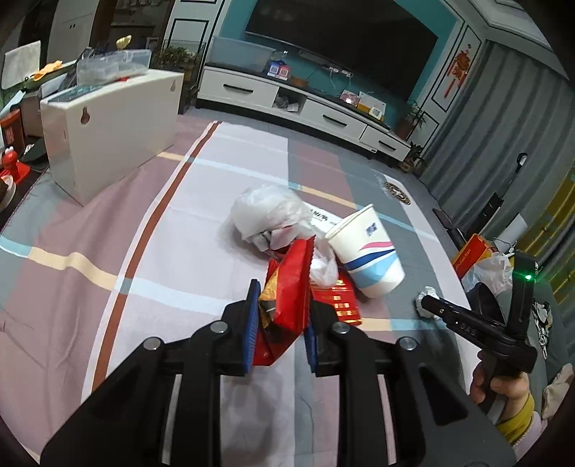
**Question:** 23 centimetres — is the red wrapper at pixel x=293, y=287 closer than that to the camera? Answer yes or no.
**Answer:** yes

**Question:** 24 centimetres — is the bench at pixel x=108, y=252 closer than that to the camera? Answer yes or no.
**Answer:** yes

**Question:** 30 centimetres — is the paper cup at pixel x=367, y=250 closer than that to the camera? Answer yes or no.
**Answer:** yes

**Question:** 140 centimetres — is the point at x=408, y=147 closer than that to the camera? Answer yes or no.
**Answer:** no

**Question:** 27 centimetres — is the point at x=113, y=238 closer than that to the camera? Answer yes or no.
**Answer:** yes

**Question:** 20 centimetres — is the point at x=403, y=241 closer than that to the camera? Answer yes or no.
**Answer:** no

